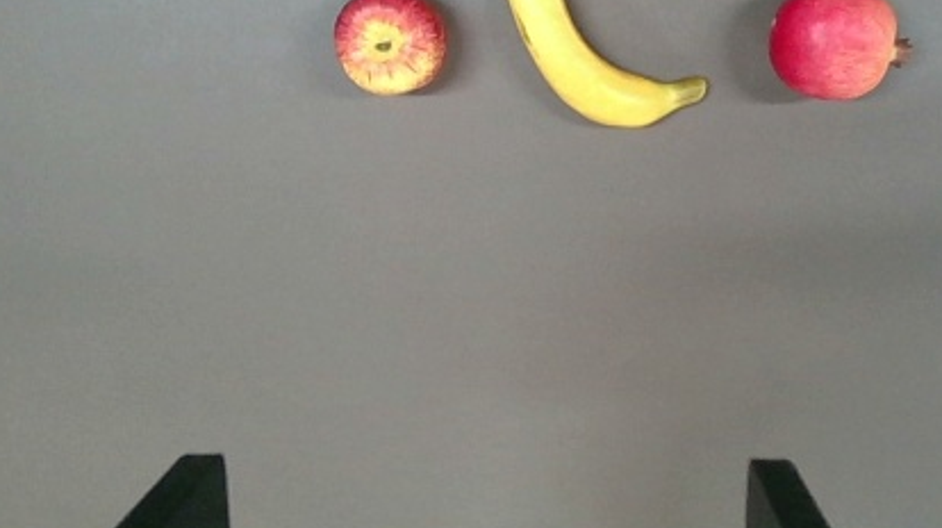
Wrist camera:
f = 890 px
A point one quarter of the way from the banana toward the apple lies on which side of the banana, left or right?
left
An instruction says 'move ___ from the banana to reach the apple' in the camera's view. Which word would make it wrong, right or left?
right
